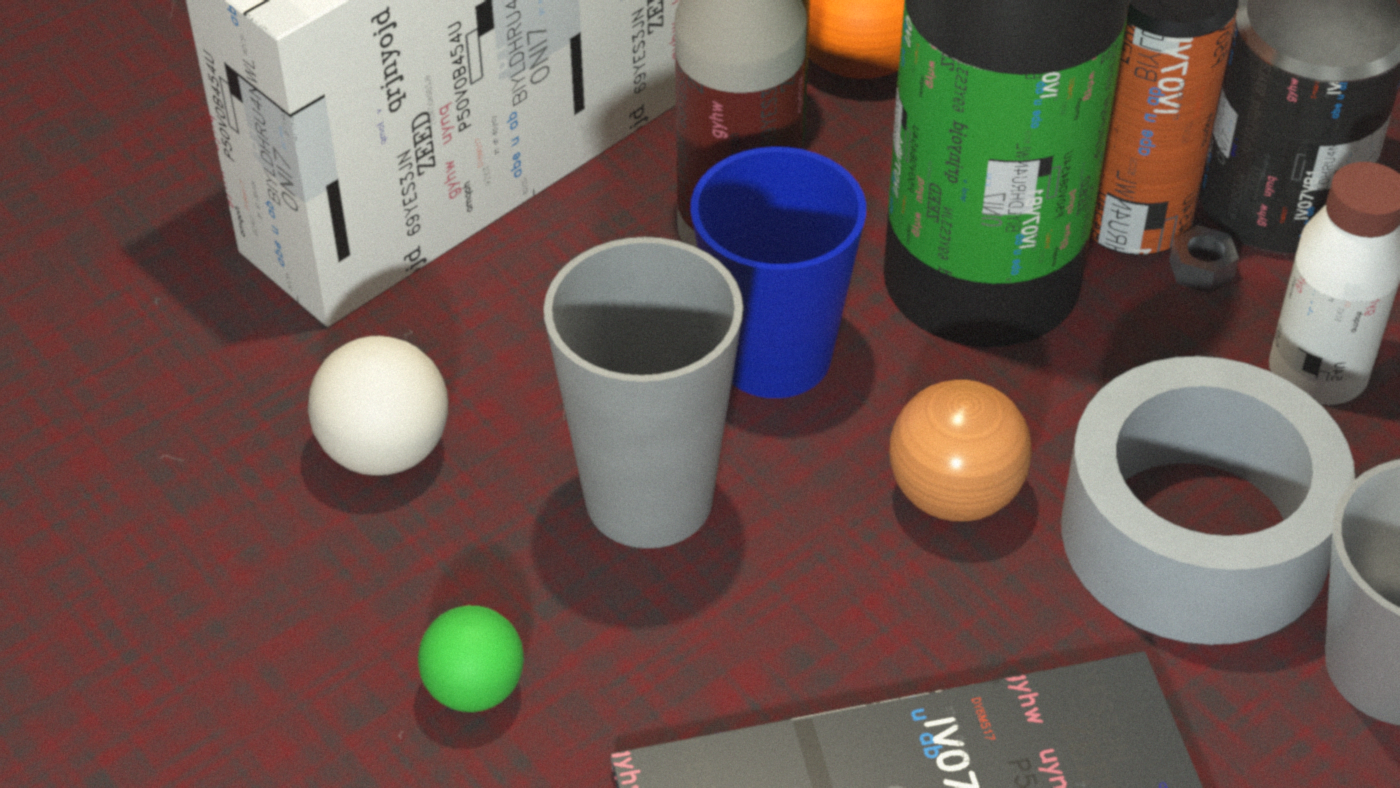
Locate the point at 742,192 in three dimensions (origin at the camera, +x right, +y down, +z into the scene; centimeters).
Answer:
(1.8, -8.4, 99.4)

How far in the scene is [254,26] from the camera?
927 millimetres

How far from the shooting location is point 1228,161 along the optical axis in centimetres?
104.7

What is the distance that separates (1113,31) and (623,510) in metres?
0.27

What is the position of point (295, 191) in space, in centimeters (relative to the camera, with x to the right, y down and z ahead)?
(-16.7, -8.4, 98.5)

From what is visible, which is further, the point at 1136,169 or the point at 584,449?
the point at 1136,169

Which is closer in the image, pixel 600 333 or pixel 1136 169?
pixel 600 333

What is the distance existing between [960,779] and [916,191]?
0.826 feet

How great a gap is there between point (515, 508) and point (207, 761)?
0.535 feet

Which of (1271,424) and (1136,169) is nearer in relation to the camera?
(1271,424)

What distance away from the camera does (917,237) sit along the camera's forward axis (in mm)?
1004

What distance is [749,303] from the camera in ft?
3.15

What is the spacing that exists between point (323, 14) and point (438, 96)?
88 millimetres

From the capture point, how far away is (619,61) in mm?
1084

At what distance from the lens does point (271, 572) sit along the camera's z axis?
0.95 meters

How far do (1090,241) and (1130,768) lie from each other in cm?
28.6

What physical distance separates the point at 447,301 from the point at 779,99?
0.17 m

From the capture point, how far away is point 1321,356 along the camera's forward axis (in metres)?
0.99

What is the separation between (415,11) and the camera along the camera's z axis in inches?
38.05

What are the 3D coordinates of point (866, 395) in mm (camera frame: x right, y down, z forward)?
(71, 1, 1014)

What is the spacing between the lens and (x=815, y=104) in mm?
1136
